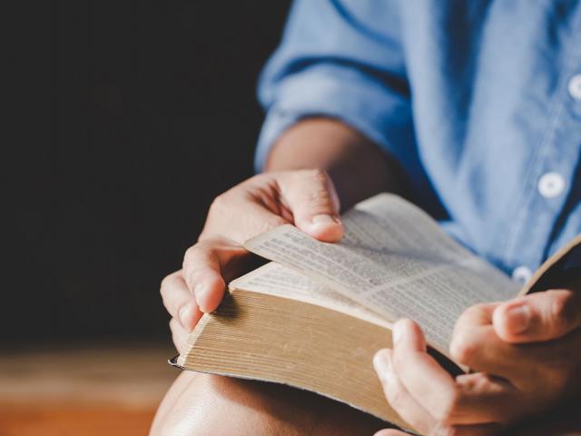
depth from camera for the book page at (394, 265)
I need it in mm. Around 544 mm.
